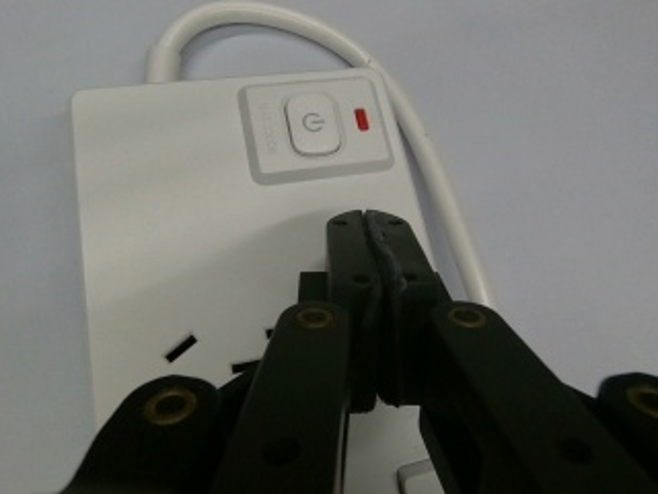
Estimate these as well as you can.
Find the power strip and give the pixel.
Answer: (206, 204)
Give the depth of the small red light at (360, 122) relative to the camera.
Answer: I'd say 12.2 cm.
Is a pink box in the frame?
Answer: Nope.
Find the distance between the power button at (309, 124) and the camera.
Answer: It's about 11.8 cm away.
